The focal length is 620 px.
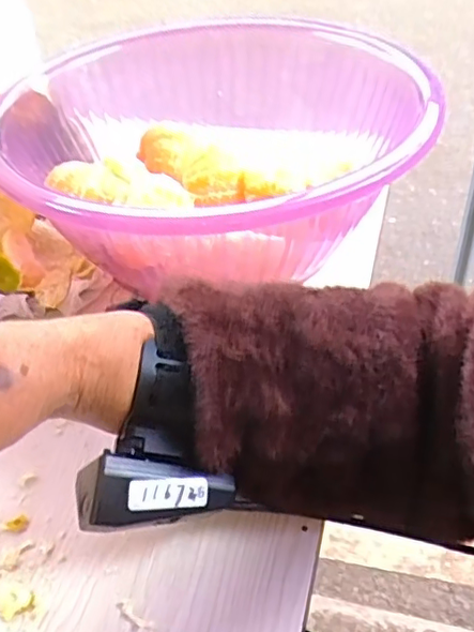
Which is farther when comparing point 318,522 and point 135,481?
point 318,522

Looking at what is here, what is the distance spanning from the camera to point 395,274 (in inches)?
70.42

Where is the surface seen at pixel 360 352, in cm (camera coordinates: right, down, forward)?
(5.9, 1.8, 29.7)

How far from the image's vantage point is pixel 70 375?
0.248 m

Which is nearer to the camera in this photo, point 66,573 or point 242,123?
point 66,573

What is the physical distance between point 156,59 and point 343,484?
0.422 meters

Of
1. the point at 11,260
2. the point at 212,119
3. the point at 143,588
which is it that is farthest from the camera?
the point at 212,119

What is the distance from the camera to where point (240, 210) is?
1.104 feet

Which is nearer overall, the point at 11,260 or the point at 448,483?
the point at 448,483

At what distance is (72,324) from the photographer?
0.853ft

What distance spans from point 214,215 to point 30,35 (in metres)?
0.381

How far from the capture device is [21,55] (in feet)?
2.008

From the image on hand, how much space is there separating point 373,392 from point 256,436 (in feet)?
0.199

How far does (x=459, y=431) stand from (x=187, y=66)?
0.419 m

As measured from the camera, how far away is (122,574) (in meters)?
0.303

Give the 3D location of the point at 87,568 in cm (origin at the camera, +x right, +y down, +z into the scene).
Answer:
(-7.7, 12.9, 30.7)

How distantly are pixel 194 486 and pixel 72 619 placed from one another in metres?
0.091

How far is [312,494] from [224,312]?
4.04 inches

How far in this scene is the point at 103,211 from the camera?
1.137 ft

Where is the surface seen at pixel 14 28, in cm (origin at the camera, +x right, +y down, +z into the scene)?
(-21.1, -27.1, 59.5)

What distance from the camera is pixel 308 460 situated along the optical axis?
29.1 centimetres

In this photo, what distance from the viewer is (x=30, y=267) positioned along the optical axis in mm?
456

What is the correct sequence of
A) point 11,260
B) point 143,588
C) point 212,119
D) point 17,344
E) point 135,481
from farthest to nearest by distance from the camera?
point 212,119
point 11,260
point 143,588
point 135,481
point 17,344
